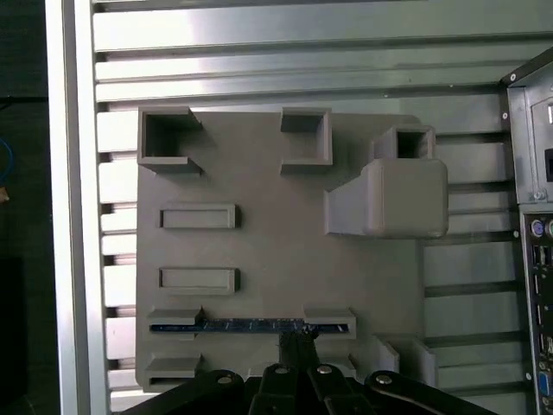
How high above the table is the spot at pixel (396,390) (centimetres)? 16.4 centimeters.
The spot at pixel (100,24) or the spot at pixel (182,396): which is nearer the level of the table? The spot at pixel (100,24).
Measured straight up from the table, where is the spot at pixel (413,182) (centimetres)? 14.5 centimeters.
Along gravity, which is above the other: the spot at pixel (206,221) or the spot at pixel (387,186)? The spot at pixel (387,186).
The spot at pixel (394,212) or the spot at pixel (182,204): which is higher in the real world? The spot at pixel (394,212).
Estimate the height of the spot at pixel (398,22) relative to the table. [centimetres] 0.0 centimeters.
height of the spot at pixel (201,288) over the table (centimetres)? 1.9 centimeters.
